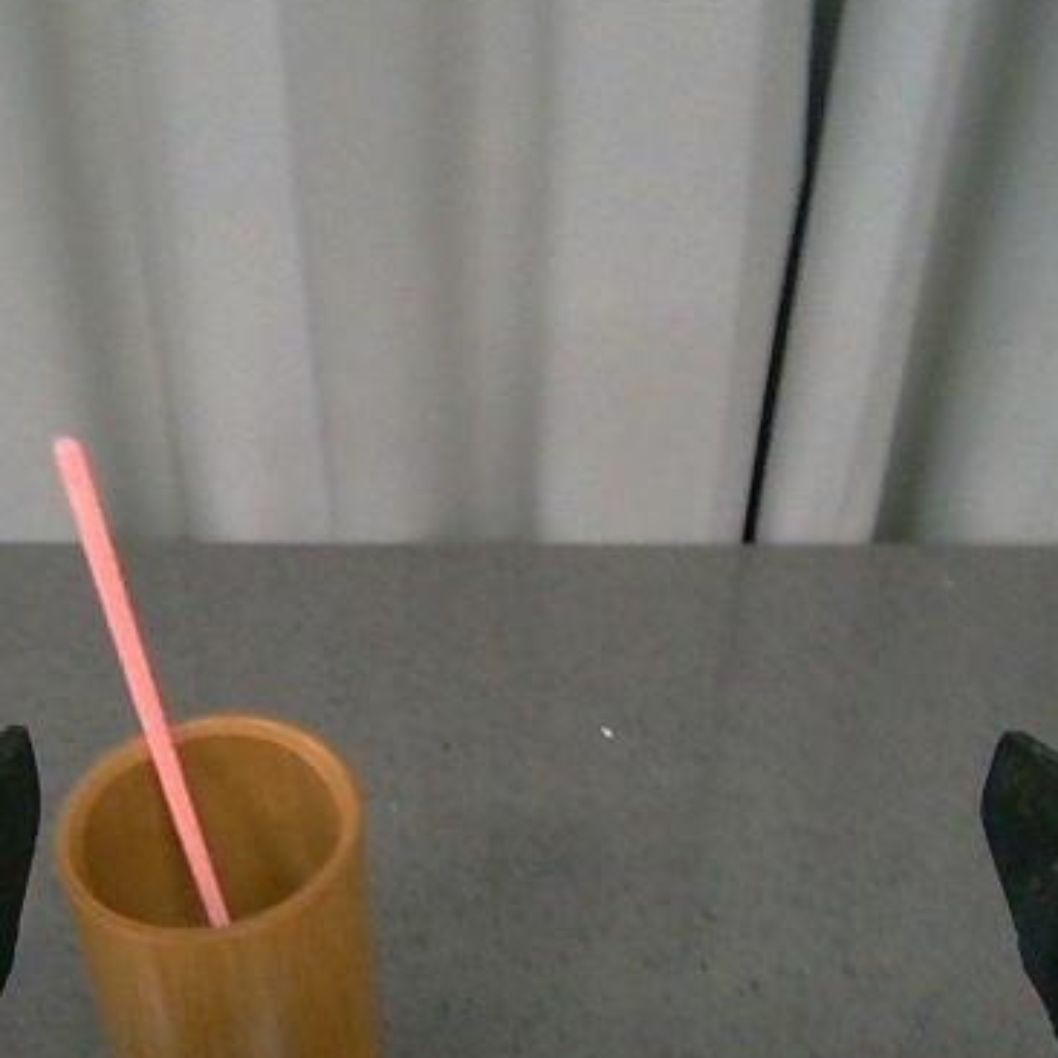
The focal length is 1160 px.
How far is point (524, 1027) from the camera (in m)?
0.380
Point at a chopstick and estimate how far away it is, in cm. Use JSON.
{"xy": [137, 677], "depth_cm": 30.8}
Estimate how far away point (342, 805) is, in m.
0.291
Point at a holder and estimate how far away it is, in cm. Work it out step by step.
Location: (226, 981)
Edges: (86, 961), (368, 942)
Size in the image = √((368 − 86)² + (961 − 942)²) = 283 px
Physical size ≈ 6.9 cm
Depth = focal length × physical size ÷ size in the image = 1160 × 6.9 ÷ 283 = 28.3 cm
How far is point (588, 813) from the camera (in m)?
0.465
